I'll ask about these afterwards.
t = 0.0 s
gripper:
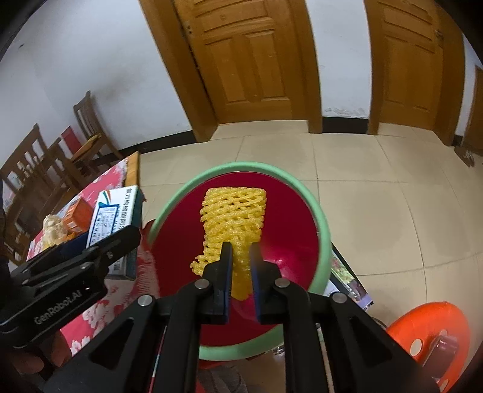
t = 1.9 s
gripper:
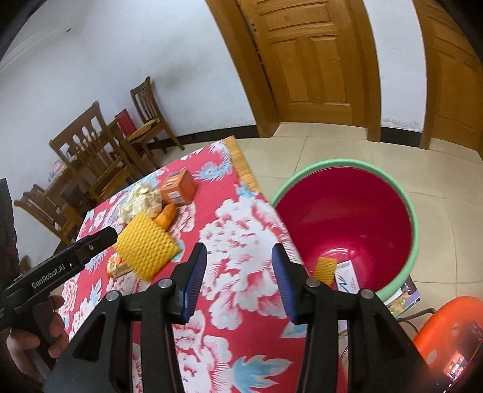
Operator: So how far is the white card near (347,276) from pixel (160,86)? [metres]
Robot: 2.031 metres
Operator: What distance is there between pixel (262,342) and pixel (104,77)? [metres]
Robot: 2.962 metres
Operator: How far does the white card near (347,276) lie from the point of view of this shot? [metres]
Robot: 0.350 metres
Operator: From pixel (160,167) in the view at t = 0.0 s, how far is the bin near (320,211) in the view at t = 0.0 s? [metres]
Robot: 1.461 metres
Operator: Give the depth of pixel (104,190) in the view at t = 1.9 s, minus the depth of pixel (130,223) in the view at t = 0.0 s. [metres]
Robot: 0.876 metres
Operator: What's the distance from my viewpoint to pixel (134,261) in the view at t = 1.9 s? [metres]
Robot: 0.221 metres
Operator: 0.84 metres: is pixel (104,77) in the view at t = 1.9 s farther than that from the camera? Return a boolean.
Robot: true
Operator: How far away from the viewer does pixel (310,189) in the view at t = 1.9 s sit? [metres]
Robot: 0.325 metres
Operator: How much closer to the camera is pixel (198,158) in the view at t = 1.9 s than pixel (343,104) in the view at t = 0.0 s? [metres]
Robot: 0.528 metres
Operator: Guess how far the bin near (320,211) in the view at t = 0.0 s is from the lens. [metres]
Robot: 0.179 metres
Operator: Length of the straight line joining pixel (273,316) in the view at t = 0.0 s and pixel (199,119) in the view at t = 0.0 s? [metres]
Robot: 1.469 metres
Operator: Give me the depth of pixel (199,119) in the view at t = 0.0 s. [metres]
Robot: 1.326 metres
